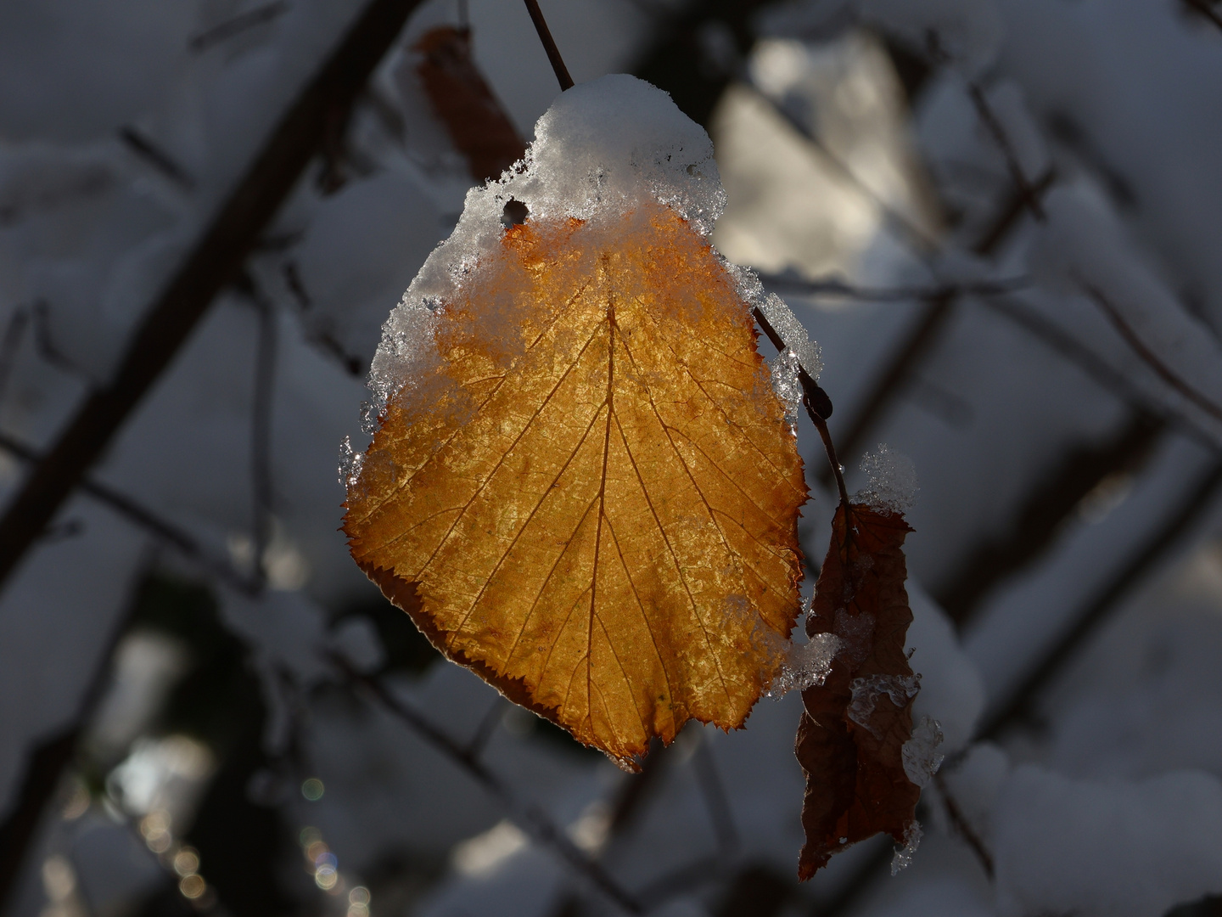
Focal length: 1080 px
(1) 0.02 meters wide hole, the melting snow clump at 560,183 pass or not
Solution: Nope
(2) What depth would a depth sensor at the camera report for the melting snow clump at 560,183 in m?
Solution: 0.140 meters
